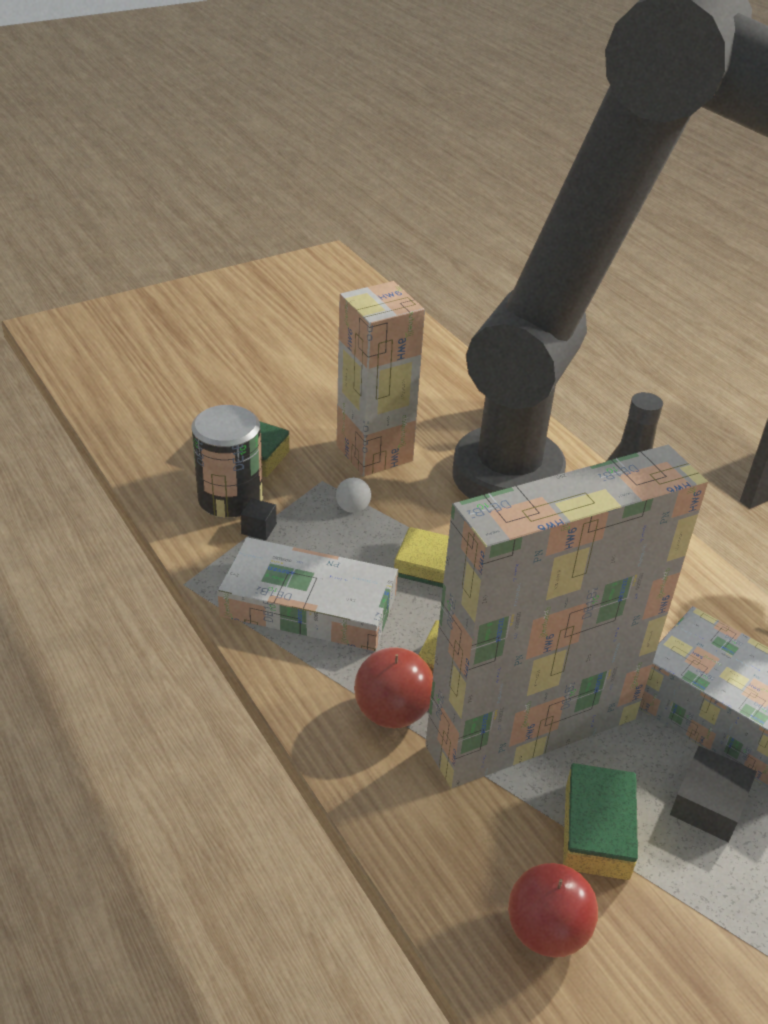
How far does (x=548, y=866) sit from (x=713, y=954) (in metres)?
0.15

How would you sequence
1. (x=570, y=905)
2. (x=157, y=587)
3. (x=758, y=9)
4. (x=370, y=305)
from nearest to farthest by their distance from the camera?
(x=570, y=905)
(x=370, y=305)
(x=157, y=587)
(x=758, y=9)

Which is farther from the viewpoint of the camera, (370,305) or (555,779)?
(370,305)

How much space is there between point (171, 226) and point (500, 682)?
2795 mm

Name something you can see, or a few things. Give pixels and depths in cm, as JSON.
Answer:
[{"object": "can", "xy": [227, 459], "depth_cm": 116.9}]

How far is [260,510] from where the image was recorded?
3.920ft

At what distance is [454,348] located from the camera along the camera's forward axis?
1523mm

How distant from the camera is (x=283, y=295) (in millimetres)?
1614

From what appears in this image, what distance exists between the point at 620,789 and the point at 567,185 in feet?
1.83

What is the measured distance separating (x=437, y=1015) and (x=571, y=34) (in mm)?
4599

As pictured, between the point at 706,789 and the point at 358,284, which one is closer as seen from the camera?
the point at 706,789

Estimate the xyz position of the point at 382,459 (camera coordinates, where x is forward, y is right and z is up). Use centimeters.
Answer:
(129.4, -0.2, 6.3)

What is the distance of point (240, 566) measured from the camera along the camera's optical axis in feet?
3.66

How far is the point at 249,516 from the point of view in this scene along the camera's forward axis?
3.894 feet

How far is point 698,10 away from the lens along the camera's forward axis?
2.848 feet

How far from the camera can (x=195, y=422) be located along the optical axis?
1180 millimetres

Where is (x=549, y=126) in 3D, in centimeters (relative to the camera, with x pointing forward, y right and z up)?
(414.7, 63.1, 147.1)

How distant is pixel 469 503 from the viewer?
81.0 cm
